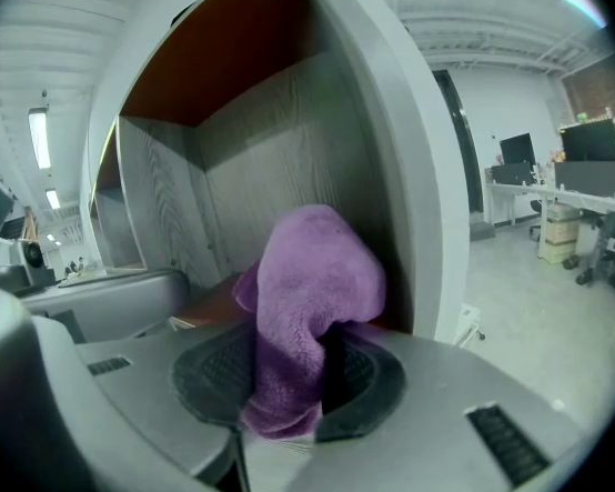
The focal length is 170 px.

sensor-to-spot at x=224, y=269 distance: 27 centimeters
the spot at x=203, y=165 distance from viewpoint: 23 centimeters
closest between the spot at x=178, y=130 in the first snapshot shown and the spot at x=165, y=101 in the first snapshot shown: The spot at x=165, y=101 in the first snapshot shown
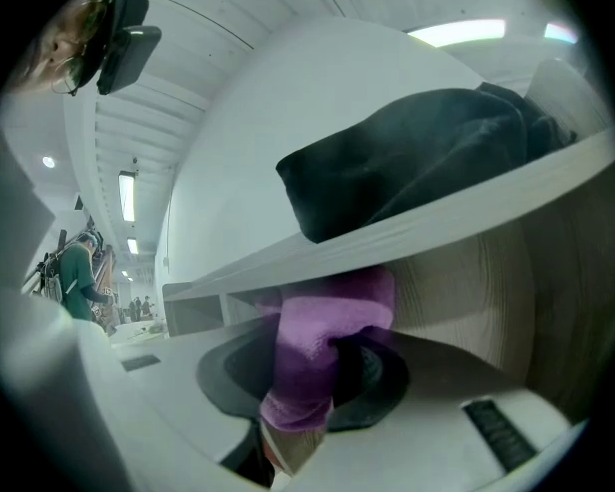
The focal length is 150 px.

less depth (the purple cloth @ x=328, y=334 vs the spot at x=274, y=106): The purple cloth @ x=328, y=334
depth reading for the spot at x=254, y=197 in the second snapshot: 30 centimeters
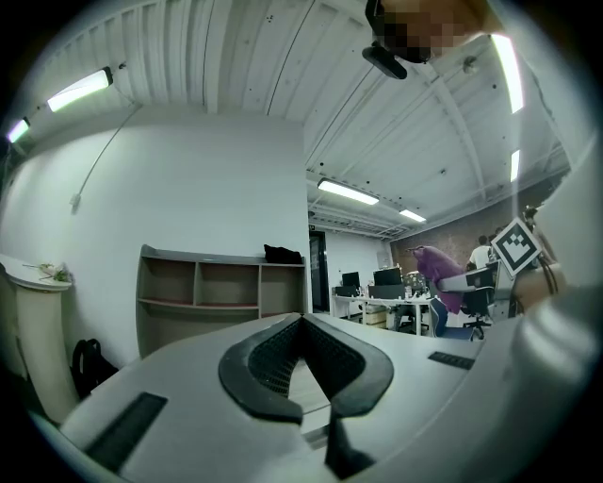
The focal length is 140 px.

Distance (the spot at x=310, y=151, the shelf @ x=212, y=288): 205 centimeters
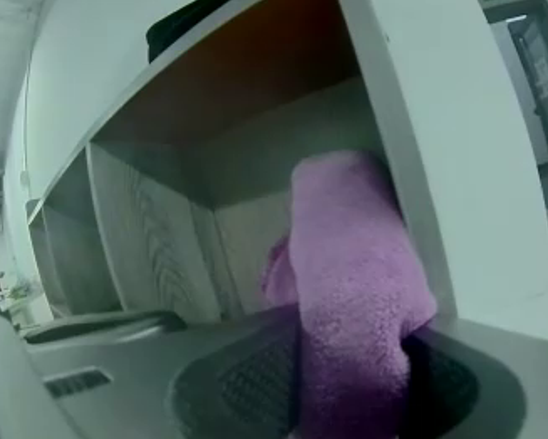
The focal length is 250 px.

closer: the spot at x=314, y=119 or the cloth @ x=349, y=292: The cloth @ x=349, y=292
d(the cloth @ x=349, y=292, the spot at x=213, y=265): 26 centimeters
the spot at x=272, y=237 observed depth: 29 centimeters
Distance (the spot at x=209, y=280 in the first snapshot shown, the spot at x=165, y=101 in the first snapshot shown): 26 centimeters
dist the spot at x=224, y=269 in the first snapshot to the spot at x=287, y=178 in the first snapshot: 19 centimeters
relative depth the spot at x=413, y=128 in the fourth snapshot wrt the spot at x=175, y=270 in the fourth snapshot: -21 centimeters
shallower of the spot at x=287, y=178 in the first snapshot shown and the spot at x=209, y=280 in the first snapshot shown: The spot at x=287, y=178 in the first snapshot shown
